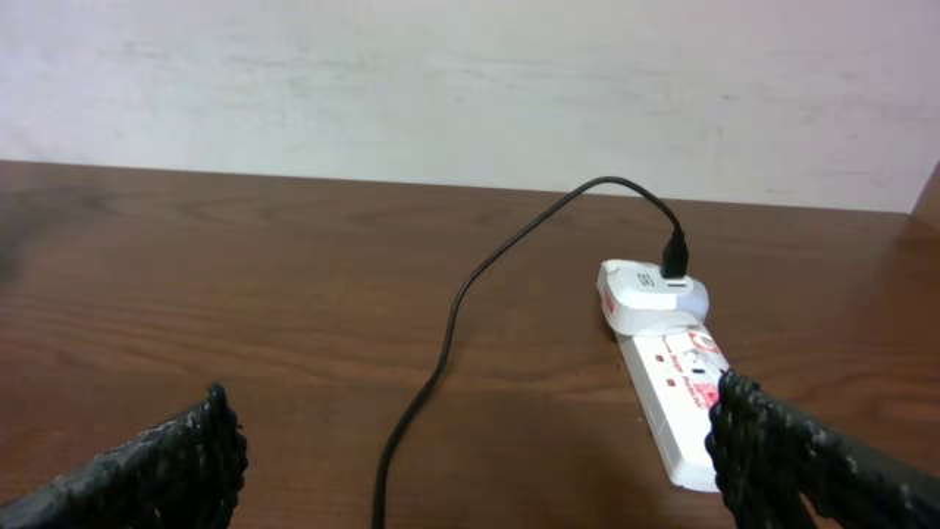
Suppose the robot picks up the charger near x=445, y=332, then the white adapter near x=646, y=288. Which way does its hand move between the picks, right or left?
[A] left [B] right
B
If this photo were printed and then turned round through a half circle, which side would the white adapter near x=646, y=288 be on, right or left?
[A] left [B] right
A
